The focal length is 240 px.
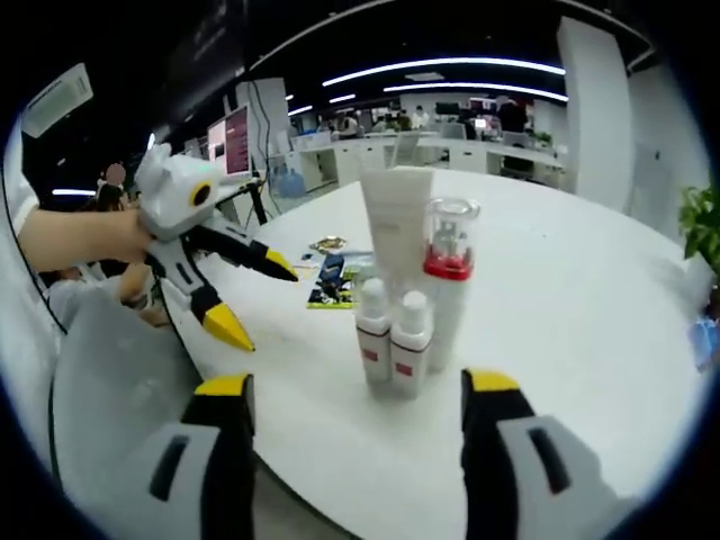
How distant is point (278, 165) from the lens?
11.952 feet

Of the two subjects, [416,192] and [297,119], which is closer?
[416,192]

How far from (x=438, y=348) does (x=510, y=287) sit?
0.194 meters

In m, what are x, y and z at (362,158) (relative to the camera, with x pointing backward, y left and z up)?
(-2.575, -0.063, 1.309)

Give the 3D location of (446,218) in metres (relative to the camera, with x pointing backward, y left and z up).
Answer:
(-0.149, -0.060, 0.034)

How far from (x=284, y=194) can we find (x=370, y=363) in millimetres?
3756

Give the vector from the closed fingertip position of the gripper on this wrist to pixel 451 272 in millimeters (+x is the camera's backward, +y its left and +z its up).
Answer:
(-28, -54, 53)

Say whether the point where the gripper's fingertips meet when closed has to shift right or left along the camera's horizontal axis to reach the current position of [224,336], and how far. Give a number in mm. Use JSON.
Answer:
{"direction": "left", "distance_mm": 119}

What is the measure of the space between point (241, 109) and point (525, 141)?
138.94 inches

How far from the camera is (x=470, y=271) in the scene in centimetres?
15.7

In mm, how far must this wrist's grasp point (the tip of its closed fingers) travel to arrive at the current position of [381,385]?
108

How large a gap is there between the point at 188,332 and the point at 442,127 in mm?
4293

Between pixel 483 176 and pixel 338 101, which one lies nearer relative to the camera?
pixel 483 176

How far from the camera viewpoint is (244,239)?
0.780ft

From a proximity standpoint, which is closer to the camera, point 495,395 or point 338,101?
point 495,395

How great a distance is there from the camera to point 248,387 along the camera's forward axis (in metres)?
0.089

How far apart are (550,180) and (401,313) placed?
11.798 ft

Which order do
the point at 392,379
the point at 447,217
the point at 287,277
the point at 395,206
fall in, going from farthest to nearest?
the point at 287,277 → the point at 392,379 → the point at 395,206 → the point at 447,217

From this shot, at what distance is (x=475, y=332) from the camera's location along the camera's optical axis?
0.251 m

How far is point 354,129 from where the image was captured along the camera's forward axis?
163.67 inches

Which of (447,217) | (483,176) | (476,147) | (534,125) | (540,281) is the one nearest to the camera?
(447,217)

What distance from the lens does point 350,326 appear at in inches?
11.49

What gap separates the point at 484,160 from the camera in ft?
5.978

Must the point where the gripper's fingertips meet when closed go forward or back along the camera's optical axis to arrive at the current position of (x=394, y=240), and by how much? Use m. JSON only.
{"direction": "forward", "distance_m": 0.062}

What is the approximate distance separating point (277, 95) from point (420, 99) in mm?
3163

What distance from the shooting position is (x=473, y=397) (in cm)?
6.5

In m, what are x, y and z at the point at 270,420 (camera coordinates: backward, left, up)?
(-0.190, 0.087, -0.152)
